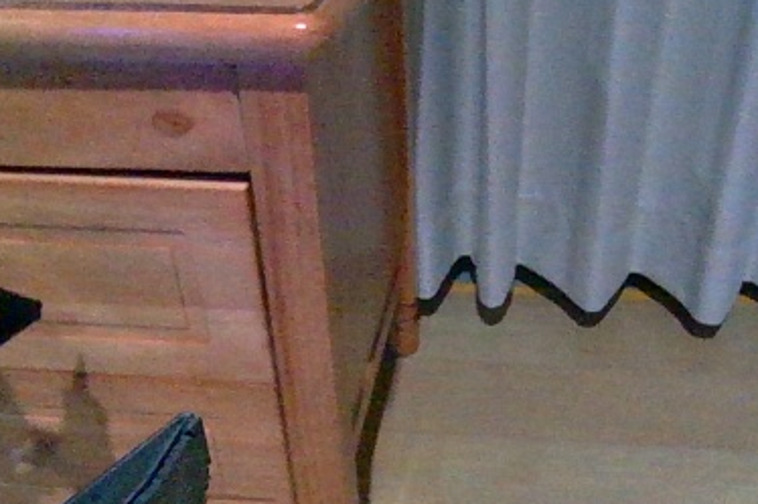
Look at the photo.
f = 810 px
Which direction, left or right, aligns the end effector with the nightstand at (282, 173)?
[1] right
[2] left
2
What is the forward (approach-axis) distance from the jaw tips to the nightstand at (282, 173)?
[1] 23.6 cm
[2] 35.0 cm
2
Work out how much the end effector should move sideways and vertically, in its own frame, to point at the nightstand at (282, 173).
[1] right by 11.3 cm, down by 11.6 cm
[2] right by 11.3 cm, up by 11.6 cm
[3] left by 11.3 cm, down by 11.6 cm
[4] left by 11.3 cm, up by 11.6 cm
3
